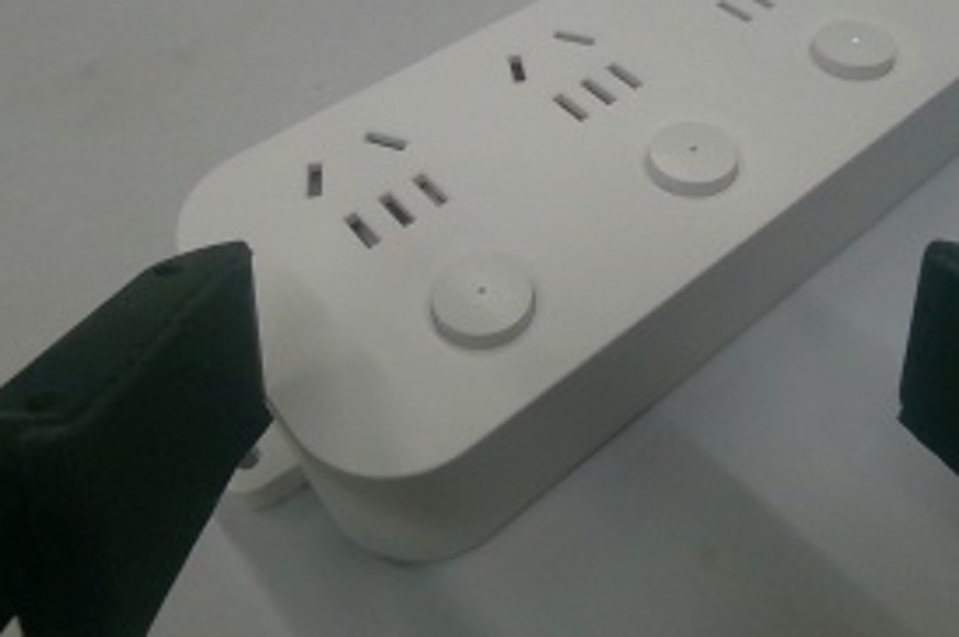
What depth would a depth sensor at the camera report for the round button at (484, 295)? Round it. 11 centimetres
